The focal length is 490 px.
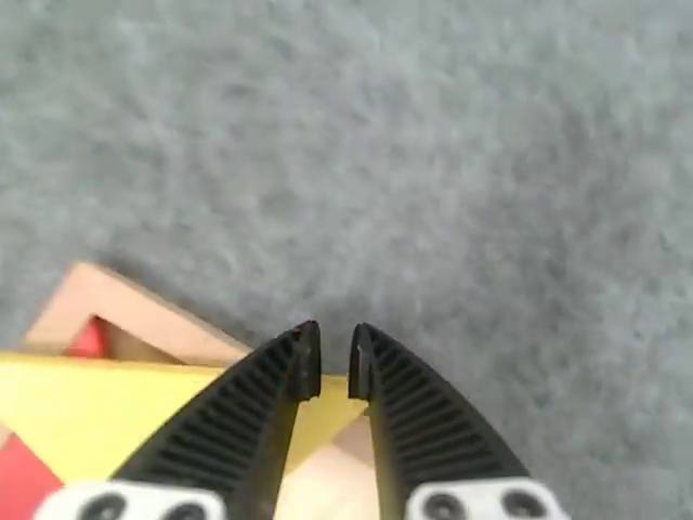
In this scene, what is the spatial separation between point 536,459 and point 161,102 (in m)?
0.149

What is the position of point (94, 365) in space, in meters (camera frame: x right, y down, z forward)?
(-0.061, 0.024, 0.114)

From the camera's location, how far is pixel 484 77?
14.2cm

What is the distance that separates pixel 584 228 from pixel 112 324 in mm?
136

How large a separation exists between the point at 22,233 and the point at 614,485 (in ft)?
0.614

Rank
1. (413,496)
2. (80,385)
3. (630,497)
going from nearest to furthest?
(413,496), (80,385), (630,497)

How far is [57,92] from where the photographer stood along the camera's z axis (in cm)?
12.1

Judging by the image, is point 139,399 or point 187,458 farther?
point 139,399

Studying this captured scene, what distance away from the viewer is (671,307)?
0.158 metres

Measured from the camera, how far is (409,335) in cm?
14.2

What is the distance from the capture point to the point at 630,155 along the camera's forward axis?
15.3 cm

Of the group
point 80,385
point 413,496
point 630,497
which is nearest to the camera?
point 413,496

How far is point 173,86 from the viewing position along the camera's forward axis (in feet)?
0.413

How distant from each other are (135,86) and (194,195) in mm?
30

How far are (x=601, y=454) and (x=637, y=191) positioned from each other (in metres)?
0.084

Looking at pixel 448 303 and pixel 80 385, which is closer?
pixel 80 385

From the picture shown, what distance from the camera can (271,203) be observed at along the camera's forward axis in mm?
132

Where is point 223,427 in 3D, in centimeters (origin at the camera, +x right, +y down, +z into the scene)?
(-2.4, 3.0, 8.9)

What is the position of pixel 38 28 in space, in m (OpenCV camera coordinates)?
(-0.078, -0.057, 0.119)

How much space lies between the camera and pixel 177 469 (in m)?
0.079

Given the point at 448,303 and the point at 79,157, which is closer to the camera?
the point at 79,157

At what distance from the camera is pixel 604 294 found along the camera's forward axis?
153mm
